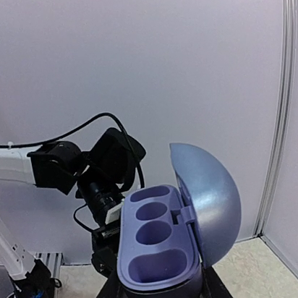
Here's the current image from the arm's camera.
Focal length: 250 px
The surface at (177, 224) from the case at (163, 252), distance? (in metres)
0.016 meters

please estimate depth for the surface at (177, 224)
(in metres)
0.087 meters

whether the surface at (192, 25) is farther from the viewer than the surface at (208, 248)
Yes

